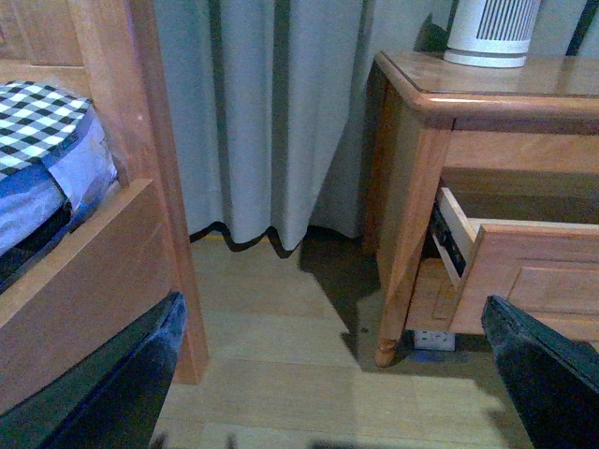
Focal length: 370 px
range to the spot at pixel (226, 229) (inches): 42.2
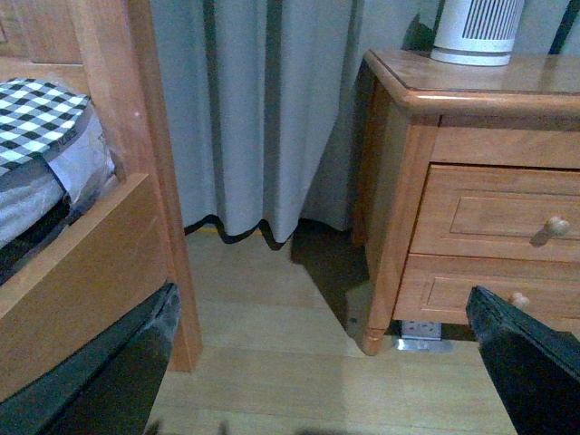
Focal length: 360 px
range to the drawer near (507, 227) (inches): 20.6
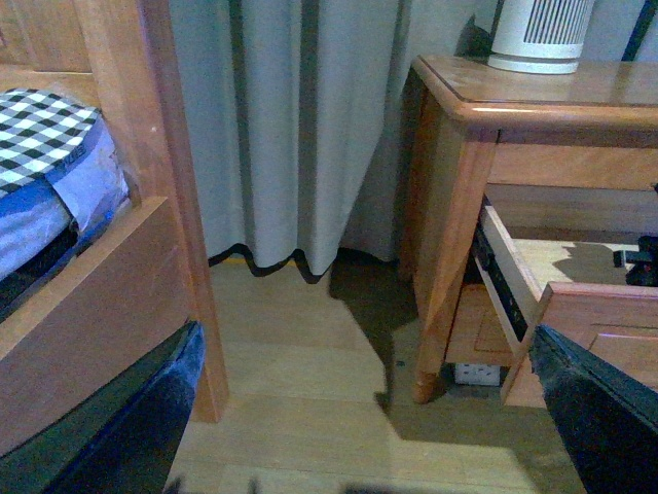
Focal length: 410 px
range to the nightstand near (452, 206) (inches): 19.9
